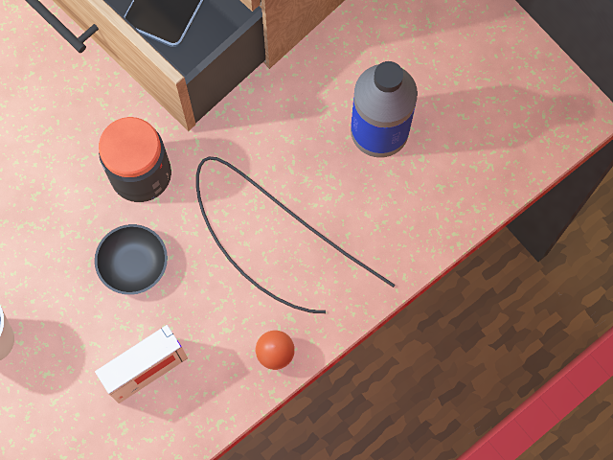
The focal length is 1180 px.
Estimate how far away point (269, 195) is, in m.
1.355
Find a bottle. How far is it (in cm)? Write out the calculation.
Pixel: (383, 109)
Edge pixels: (352, 105), (413, 113)
Size in the image = sqrt((413 - 352)^2 + (113 - 105)^2) = 62 px
True size: about 6.6 cm
Depth = focal length * true size / size in the image = 1180 * 6.6 / 62 = 125.6 cm
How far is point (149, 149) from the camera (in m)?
1.271
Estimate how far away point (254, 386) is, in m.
1.296
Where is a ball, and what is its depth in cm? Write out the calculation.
Pixel: (275, 350)
Edge pixels: (256, 350), (294, 350)
Size in the image = 294 - 256 = 38 px
True size: about 4.1 cm
Depth = focal length * true size / size in the image = 1180 * 4.1 / 38 = 127.3 cm
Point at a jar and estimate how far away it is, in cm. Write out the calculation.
Pixel: (134, 159)
Edge pixels: (106, 173), (163, 145)
Size in the image = sqrt((163 - 106)^2 + (173 - 145)^2) = 64 px
True size: about 6.9 cm
Depth = focal length * true size / size in the image = 1180 * 6.9 / 64 = 127.2 cm
